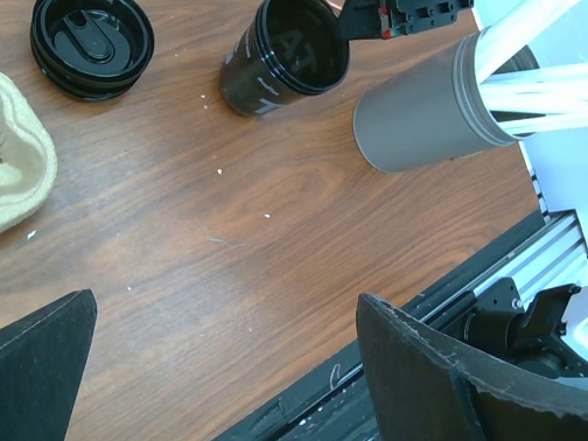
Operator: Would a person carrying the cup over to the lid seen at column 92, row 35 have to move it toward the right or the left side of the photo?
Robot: left
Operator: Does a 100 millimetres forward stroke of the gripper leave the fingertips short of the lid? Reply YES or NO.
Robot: YES
